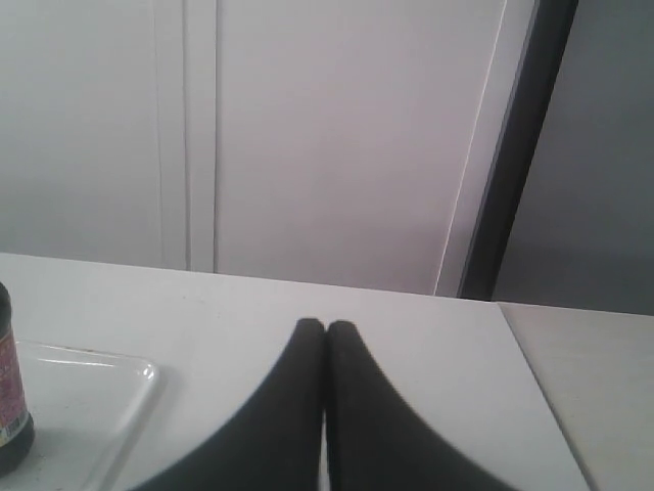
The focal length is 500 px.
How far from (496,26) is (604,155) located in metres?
0.335

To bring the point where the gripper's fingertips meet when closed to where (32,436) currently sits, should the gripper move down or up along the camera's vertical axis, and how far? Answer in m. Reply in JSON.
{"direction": "down", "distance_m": 0.154}

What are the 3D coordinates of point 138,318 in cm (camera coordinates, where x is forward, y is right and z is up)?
(64.3, -23.8, -11.8)

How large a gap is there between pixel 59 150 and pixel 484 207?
974mm

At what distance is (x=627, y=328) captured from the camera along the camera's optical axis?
2.388ft

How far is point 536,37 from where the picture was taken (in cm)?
95.7

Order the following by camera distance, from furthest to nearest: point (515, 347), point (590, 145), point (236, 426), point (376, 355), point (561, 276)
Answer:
1. point (561, 276)
2. point (590, 145)
3. point (515, 347)
4. point (376, 355)
5. point (236, 426)

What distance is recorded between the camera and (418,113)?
1.090m

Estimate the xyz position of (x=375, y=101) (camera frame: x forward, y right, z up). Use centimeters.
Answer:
(108.3, 10.6, 26.5)

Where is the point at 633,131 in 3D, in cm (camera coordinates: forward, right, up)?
(98.0, 59.1, 18.1)

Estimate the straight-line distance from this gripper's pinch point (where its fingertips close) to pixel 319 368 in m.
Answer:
0.028

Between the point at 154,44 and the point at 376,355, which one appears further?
the point at 154,44

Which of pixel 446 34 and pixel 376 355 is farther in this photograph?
pixel 446 34

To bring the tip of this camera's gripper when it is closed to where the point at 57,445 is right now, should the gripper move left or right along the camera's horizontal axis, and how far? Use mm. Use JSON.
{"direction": "left", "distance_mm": 243}

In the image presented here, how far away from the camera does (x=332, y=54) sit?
1.048 m

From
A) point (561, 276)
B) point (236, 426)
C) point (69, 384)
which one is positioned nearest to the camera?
point (236, 426)

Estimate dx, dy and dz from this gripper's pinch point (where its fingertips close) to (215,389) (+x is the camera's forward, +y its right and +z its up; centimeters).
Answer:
(42.3, -11.9, -14.4)

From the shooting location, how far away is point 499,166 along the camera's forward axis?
1.088 m

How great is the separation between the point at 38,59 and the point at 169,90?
0.276m

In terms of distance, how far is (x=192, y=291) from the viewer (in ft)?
2.323

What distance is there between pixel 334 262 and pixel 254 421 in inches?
46.33

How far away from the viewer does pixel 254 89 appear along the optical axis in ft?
3.557

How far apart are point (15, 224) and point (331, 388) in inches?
54.10

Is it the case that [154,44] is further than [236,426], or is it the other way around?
[154,44]

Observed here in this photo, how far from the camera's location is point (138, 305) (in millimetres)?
667

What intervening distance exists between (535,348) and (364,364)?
645mm

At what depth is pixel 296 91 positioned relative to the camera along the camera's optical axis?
1.081 metres
